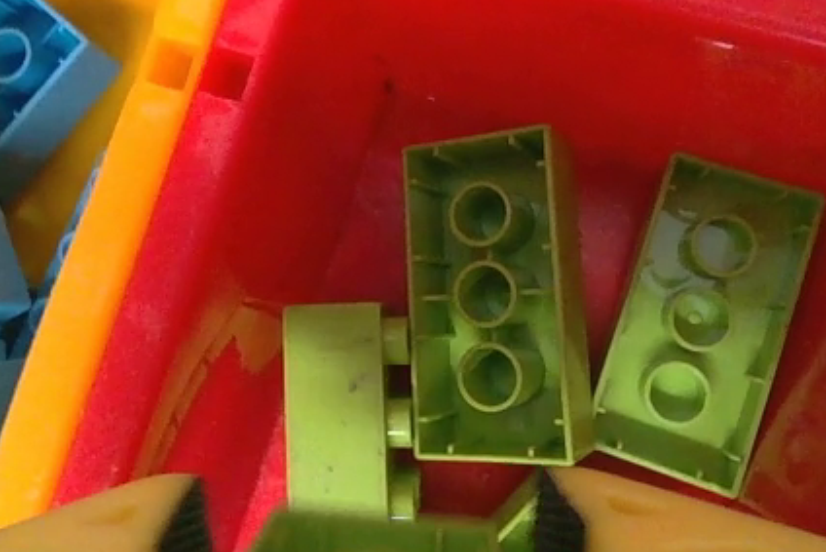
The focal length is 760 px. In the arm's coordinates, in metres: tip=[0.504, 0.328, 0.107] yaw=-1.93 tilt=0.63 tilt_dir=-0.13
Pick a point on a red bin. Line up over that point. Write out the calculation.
Red bin: at (825, 41)
Where the gripper would land: (414, 451)
Offset right in the picture ≈ 0.060 m
Offset up in the picture ≈ 0.058 m
Picture right, in the arm's axes = (cos(yaw), sin(yaw)) = (cos(-1.93), sin(-1.93)) = (-0.352, -0.936)
Picture up, in the arm's axes = (-sin(yaw), cos(yaw)) = (0.936, -0.352)
Move = offset right × picture right + offset up × picture up = 0.060 × (-0.352, -0.936) + 0.058 × (0.936, -0.352) = (0.033, -0.077) m
Goal = tip + move = (0.504, 0.328) + (0.033, -0.077) = (0.537, 0.251) m
Length of the move = √(0.033² + (-0.077)²) = 0.084 m
Lined up before the move (within 0.02 m)? 0.084 ≥ 0.02, so no
